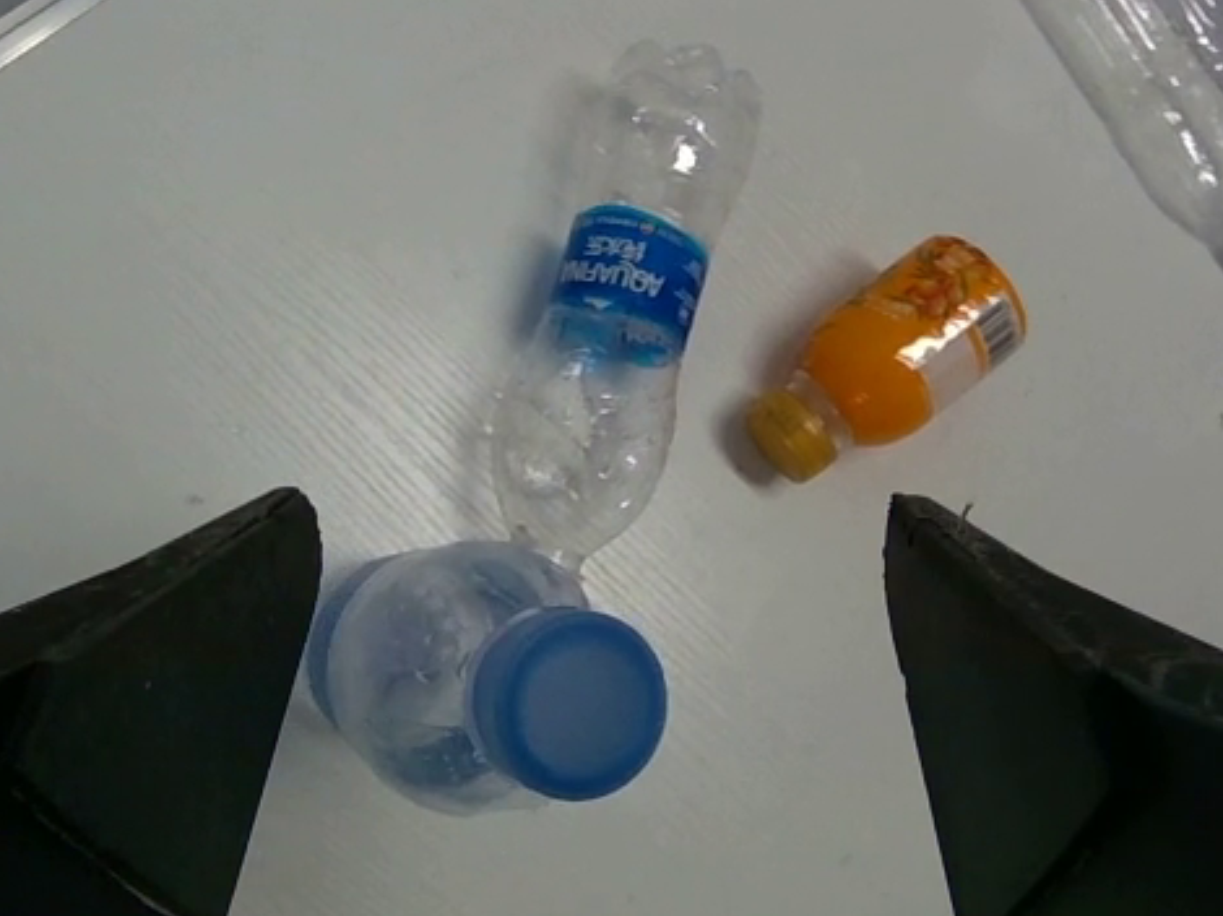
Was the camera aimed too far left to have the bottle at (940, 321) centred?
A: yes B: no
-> A
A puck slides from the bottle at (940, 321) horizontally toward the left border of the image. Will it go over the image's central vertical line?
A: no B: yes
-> B
